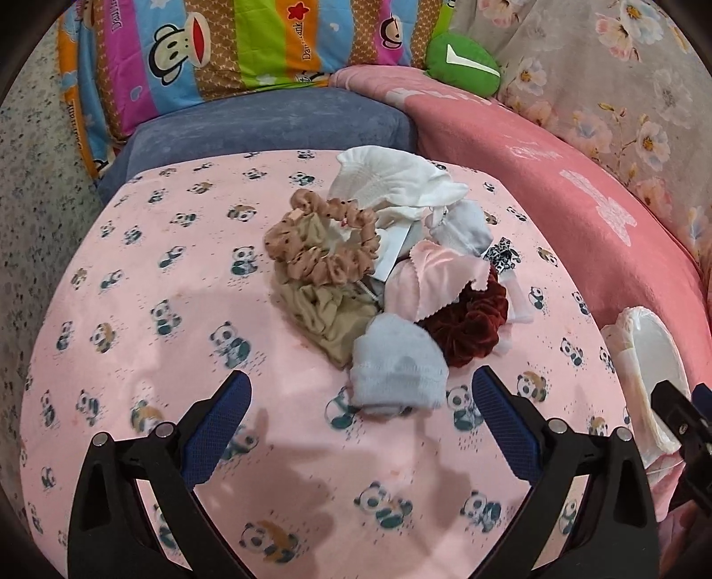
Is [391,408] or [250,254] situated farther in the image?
[250,254]

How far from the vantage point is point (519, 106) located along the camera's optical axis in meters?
0.851

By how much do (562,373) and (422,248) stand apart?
181 millimetres

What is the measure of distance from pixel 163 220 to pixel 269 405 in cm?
25.6

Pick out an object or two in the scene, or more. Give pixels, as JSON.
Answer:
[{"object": "trash bin", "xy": [645, 356]}]

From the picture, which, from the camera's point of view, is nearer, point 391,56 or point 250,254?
point 250,254

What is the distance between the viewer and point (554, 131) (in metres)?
0.787

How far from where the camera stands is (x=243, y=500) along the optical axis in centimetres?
12.1

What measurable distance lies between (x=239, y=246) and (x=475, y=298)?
0.213 metres

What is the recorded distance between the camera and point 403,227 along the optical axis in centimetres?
20.4

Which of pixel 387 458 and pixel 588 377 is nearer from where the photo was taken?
pixel 387 458

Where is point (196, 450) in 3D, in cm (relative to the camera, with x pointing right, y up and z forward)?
(-5.2, -5.0, 6.3)

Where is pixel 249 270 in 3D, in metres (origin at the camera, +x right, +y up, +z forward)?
(-0.099, 0.019, 0.227)

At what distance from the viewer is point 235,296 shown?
209mm

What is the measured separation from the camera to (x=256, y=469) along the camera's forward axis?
0.446 feet

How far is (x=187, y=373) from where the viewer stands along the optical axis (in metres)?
0.164

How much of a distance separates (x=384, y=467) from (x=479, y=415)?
7.9 centimetres

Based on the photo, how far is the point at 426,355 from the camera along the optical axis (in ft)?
0.523
